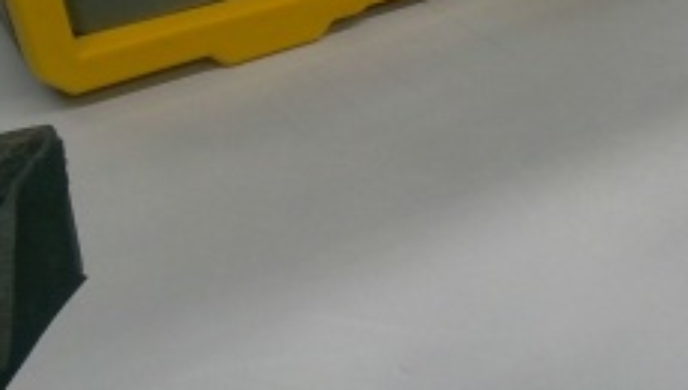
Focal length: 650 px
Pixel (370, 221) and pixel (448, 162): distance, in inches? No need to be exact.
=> Approximately 2 inches.
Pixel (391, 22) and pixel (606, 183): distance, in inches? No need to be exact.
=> Approximately 6 inches.
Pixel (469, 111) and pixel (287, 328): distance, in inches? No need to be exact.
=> Approximately 5 inches.
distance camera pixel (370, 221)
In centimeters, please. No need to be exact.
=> Approximately 22 centimeters.
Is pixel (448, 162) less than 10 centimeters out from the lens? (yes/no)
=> No.
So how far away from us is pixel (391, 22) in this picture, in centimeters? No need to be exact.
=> Approximately 33 centimeters.
